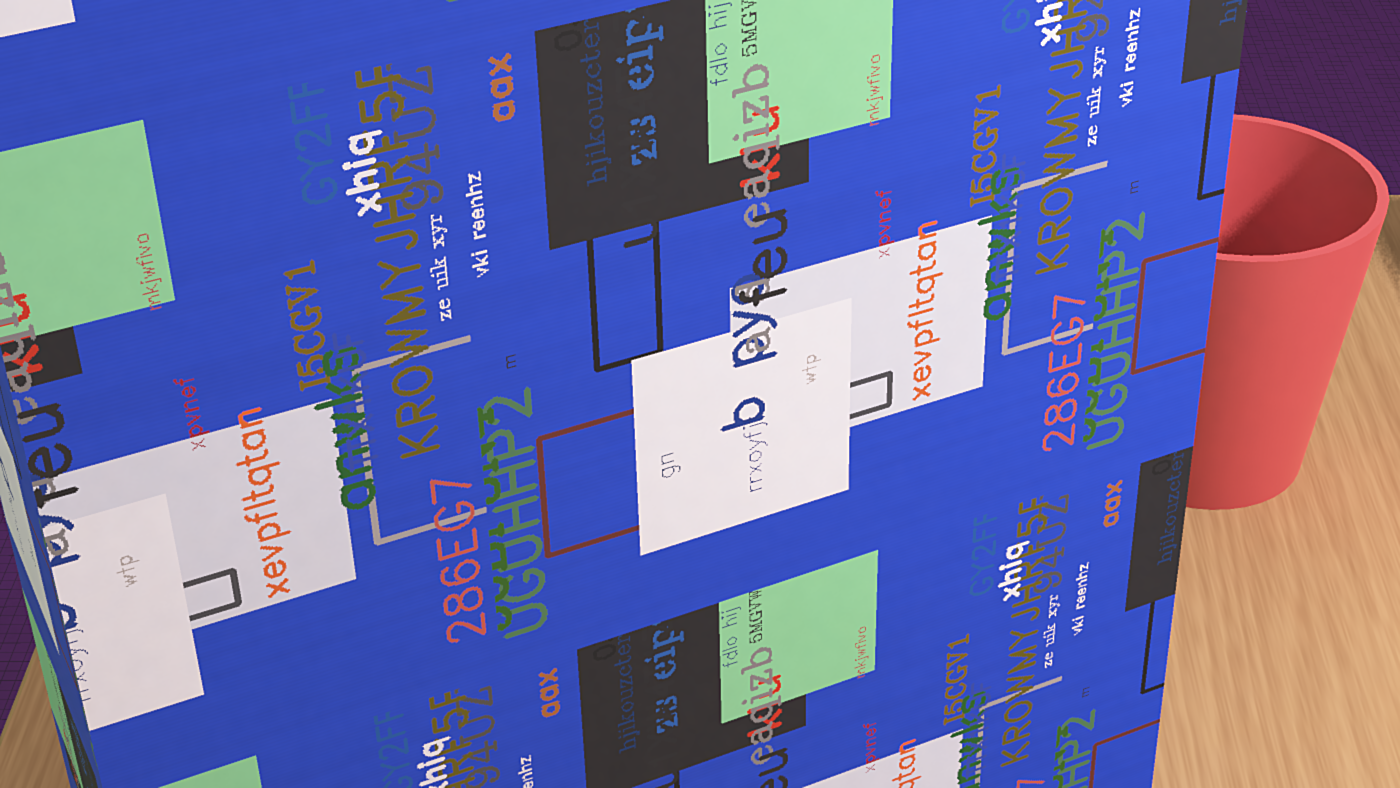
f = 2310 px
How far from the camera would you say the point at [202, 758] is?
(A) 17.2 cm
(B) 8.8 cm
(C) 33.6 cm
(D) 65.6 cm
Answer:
C
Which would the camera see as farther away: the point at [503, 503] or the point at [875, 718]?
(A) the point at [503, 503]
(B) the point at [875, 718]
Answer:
B
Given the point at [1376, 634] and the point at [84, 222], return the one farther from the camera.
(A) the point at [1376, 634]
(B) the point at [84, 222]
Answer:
A
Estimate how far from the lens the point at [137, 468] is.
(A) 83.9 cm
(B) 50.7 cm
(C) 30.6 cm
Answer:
C
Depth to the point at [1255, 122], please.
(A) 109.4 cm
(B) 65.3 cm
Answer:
B
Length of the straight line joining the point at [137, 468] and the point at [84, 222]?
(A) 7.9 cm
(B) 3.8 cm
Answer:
B
